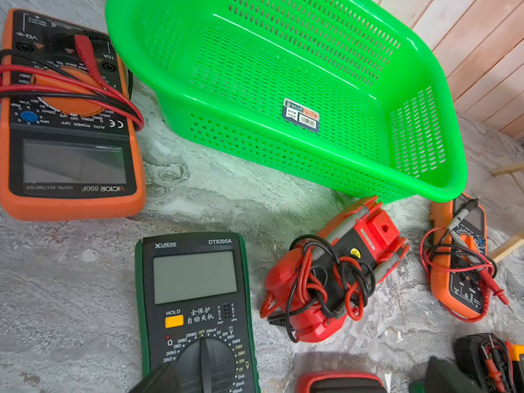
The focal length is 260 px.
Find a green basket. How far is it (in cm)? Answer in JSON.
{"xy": [441, 84], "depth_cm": 36.8}
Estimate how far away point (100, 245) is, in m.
0.214
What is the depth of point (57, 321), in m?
0.187
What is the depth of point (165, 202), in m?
0.247
